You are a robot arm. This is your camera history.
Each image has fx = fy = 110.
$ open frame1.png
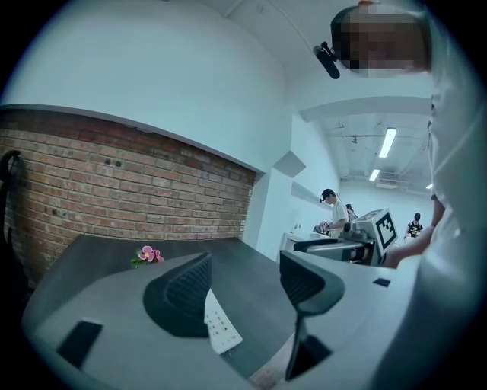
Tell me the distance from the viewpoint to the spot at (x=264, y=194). 103.3 centimeters
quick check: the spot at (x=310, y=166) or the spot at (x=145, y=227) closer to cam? The spot at (x=145, y=227)
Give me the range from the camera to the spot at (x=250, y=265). 64.6 centimeters
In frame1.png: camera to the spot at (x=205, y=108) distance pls 60.6 centimeters
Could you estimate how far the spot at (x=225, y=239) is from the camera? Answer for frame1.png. 97.9 centimeters
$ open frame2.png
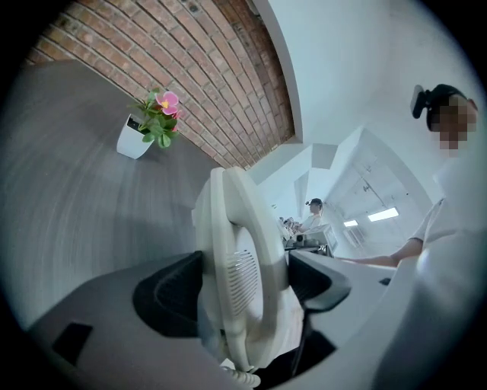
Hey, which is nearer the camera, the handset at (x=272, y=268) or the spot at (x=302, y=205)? The handset at (x=272, y=268)
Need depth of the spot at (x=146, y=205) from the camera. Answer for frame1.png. 58.5 centimeters
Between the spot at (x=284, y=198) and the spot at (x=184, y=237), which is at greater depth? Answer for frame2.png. The spot at (x=284, y=198)
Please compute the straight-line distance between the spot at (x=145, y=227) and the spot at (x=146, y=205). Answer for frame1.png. 14.4 centimeters
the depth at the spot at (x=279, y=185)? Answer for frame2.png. 116.4 centimeters
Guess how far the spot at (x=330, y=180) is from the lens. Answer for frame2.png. 225.6 centimeters
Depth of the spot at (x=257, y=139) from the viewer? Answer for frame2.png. 82.7 centimeters
